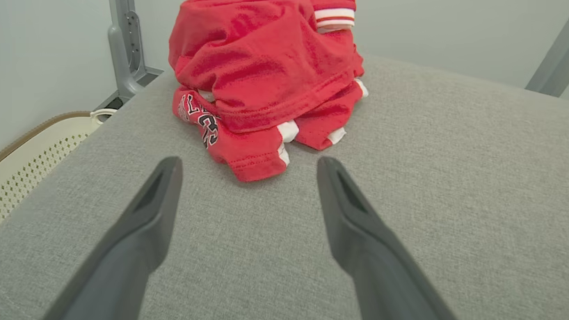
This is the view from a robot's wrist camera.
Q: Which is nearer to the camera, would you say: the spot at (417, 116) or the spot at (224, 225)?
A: the spot at (224, 225)
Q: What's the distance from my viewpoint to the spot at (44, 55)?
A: 572 millimeters
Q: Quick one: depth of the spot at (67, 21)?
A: 606 millimeters
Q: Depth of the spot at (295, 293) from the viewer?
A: 225 millimeters
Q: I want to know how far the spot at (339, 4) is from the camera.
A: 361 millimeters
